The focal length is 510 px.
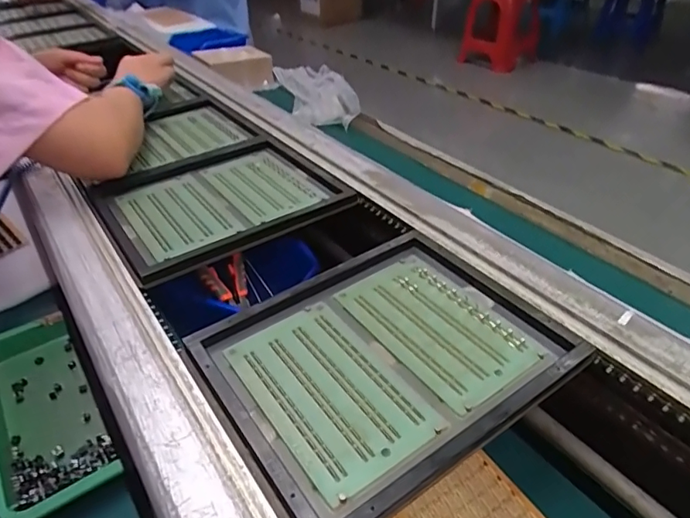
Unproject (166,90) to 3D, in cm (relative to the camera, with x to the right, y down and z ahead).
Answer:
(-26.3, -25.0, 75.2)

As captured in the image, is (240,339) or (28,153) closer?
(240,339)

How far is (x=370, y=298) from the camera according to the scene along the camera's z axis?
39.9 cm

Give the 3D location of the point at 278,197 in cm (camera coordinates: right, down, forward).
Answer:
(-6.8, -6.3, 51.8)

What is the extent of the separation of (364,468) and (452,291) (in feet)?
0.54

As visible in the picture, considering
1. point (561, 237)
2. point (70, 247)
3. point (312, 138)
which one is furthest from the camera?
point (312, 138)

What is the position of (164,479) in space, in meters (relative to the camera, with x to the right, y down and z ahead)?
(-0.097, 0.119, 0.274)

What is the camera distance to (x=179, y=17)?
4.066ft

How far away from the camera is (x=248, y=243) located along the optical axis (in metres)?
0.46

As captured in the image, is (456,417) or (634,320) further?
(634,320)

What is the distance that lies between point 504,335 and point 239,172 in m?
0.35

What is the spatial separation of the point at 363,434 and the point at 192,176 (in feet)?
1.22

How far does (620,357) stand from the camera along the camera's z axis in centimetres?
33.8

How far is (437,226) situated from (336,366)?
174mm

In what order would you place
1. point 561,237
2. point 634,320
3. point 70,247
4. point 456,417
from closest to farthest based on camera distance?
1. point 456,417
2. point 634,320
3. point 70,247
4. point 561,237

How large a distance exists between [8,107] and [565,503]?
0.55 meters

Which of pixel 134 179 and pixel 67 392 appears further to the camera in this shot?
pixel 134 179

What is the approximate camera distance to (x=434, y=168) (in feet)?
2.33

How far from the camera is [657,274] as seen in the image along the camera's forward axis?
1.694 ft

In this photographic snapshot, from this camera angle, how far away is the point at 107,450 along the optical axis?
407 mm

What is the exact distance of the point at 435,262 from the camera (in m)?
0.43

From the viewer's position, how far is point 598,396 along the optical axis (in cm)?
35.8

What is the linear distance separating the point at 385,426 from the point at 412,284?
0.431ft
